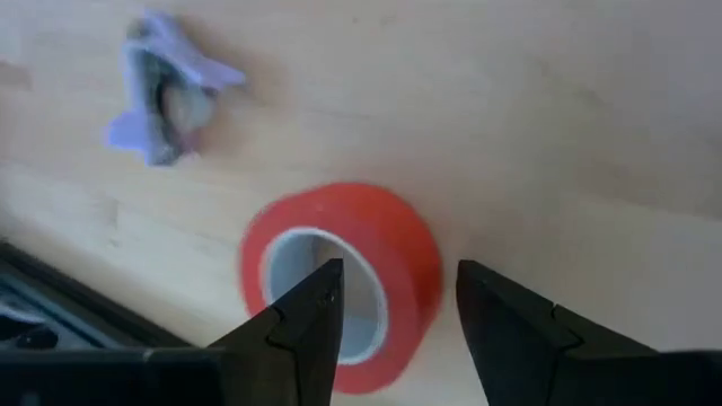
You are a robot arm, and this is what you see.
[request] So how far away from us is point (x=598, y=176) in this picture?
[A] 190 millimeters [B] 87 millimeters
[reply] B
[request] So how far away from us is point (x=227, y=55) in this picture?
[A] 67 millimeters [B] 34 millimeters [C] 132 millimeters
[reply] C
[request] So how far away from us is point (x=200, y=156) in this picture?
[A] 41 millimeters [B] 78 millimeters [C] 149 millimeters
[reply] C
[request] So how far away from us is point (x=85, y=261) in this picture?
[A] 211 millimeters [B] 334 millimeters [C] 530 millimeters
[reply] A
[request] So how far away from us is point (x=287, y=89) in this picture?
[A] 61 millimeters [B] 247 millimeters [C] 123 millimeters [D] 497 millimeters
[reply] C
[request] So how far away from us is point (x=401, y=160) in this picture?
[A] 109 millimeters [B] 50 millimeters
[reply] A
